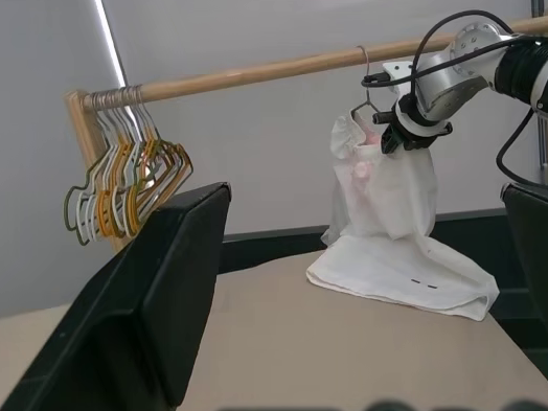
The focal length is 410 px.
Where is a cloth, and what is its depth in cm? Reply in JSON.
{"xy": [382, 257], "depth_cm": 61.8}
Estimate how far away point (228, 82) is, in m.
0.611
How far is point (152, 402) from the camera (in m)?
0.070
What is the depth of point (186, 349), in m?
0.075
